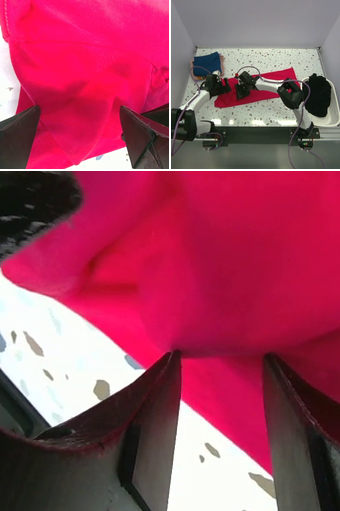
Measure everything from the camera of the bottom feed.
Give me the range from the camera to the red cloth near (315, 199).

10.7 cm.

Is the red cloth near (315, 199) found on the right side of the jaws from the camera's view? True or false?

True.

